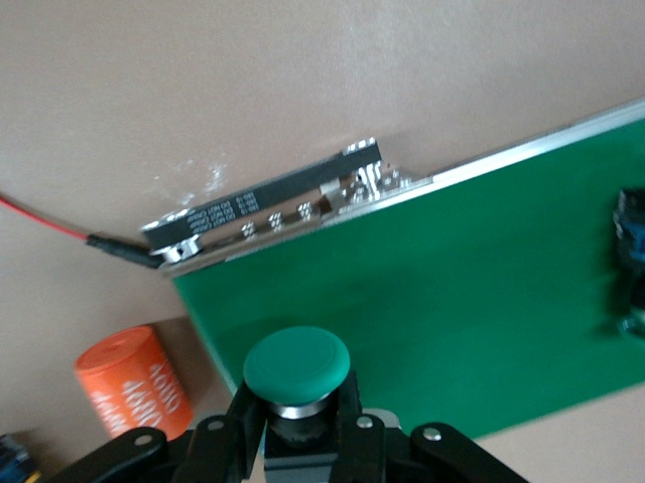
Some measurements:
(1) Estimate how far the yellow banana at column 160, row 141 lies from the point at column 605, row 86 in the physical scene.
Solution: No yellow banana in this image
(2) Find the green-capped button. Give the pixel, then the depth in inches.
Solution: column 296, row 367, 5.4 in
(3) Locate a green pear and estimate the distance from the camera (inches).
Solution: No green pear in this image
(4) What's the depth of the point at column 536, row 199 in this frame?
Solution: ~7.2 in
